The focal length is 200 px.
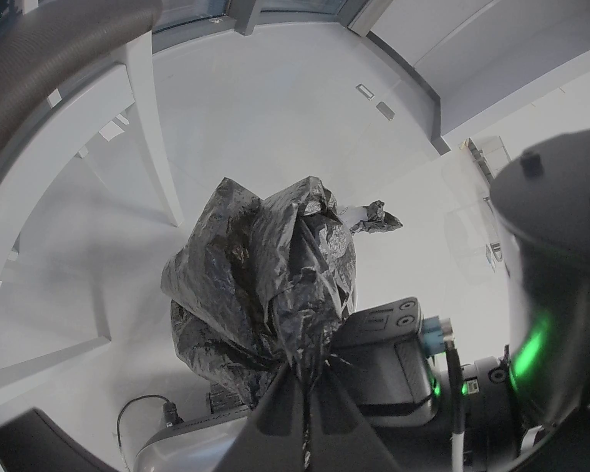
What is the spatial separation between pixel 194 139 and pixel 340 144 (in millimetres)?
543

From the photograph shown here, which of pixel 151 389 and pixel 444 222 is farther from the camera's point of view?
pixel 444 222

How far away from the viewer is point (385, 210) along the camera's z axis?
0.765m

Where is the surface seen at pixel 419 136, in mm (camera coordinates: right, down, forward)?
(852, -703, 1165)

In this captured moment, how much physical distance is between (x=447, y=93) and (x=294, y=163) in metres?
2.379

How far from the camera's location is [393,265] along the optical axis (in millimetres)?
701

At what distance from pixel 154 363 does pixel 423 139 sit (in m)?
1.784

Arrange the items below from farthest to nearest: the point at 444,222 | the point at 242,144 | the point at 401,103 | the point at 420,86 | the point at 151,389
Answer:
the point at 420,86 → the point at 401,103 → the point at 444,222 → the point at 242,144 → the point at 151,389

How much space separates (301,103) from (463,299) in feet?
4.369

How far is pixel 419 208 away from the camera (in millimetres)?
887

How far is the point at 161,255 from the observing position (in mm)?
414

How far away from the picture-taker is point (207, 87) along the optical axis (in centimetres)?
59.6

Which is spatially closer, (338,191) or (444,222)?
(338,191)

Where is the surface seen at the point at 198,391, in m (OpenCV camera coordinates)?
(-0.230, 0.354, 0.353)

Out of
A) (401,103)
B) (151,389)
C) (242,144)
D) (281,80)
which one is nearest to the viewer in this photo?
(151,389)

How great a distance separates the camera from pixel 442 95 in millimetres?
1661

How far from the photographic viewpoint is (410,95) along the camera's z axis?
4.664 ft

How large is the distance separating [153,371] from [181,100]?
78.5 centimetres

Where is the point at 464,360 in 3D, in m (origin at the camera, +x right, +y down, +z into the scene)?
(1.013, 0.720, 0.804)

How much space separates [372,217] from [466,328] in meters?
1.050

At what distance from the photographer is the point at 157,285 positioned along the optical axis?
392 millimetres

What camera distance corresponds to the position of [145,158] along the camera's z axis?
0.220 metres

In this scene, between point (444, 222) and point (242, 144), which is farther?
point (444, 222)
